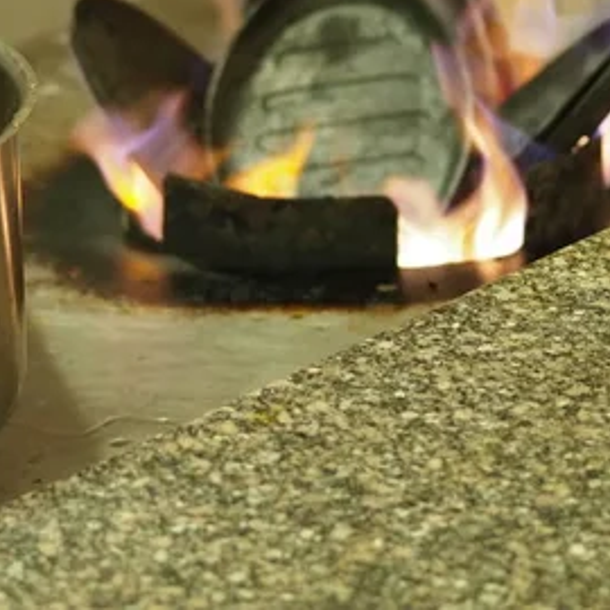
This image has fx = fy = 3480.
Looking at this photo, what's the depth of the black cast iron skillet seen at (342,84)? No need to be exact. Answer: Roughly 251 centimetres.
